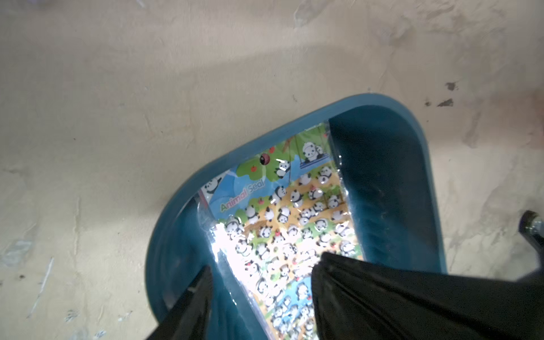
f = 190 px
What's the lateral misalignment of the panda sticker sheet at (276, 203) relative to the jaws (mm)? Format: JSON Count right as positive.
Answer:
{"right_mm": 10}
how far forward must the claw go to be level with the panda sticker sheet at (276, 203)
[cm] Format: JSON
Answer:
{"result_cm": 5.5}
